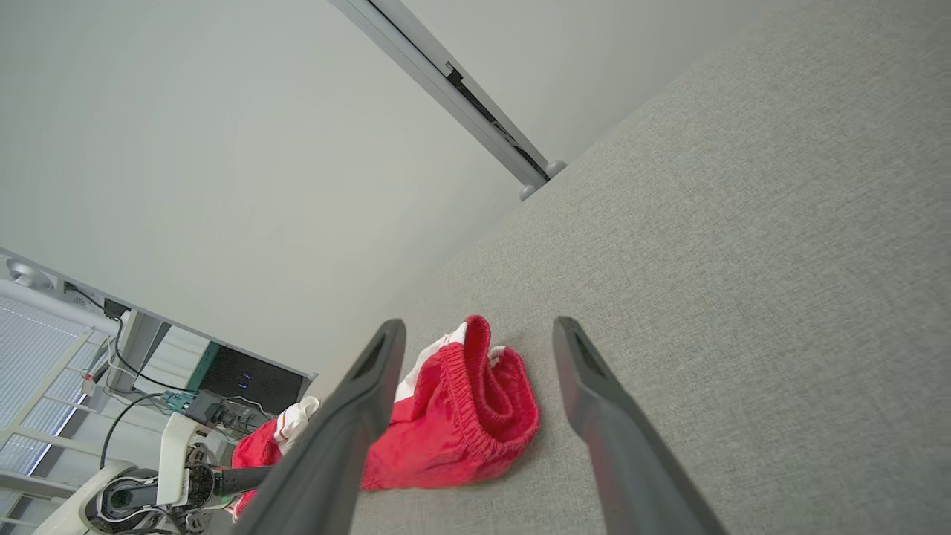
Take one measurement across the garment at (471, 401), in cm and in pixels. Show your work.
True span ≈ 13.4 cm
Edges: (406, 487), (512, 349)
Span in the image = √((512 − 406)² + (487 − 349)²) = 174 px
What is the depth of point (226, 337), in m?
1.03
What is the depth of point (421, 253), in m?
0.84
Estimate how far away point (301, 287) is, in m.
0.91
